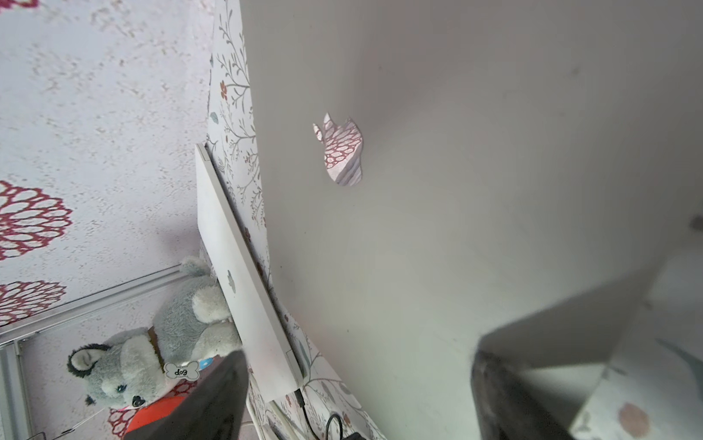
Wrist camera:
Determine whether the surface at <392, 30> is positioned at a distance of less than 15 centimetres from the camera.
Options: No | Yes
Yes
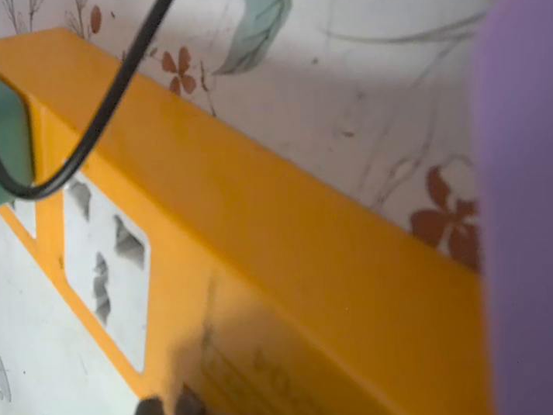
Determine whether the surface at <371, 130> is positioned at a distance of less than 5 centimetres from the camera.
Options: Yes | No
No
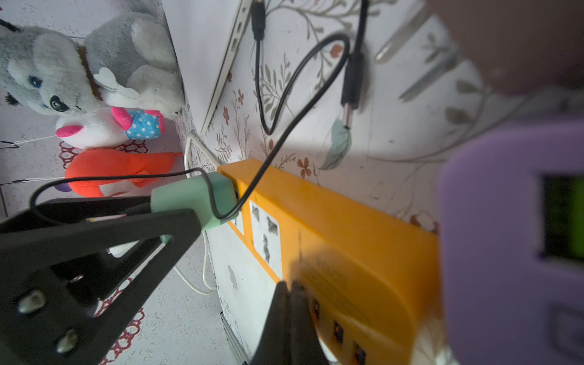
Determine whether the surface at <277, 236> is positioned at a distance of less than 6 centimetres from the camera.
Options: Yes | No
No
